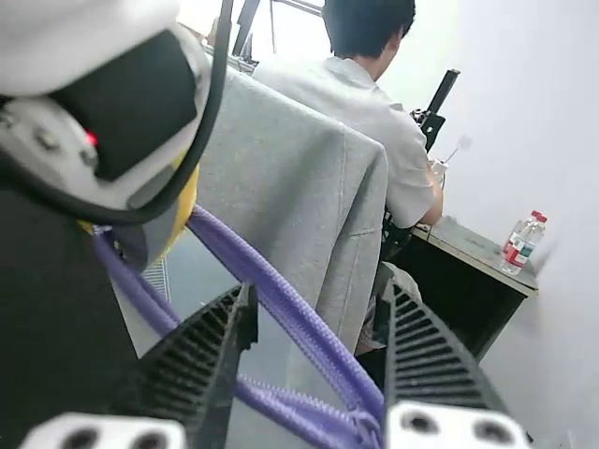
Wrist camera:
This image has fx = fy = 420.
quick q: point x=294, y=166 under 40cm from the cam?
no
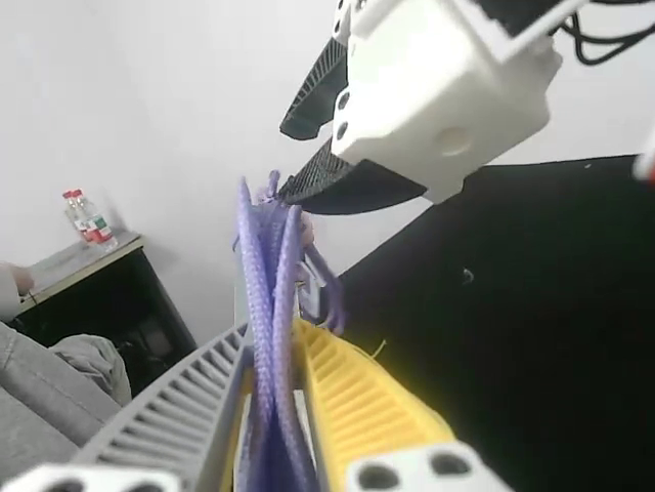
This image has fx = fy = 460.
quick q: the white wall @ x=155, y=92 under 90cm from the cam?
no
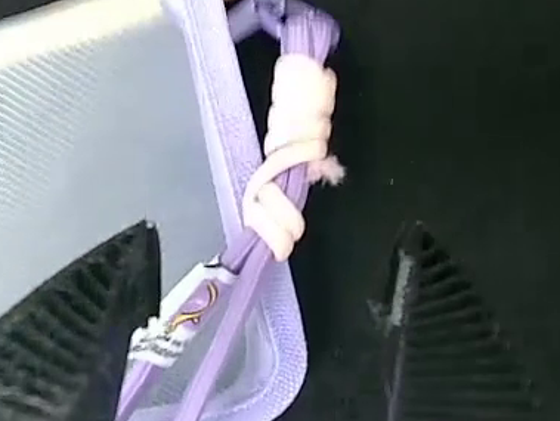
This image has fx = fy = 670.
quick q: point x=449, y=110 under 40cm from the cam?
yes
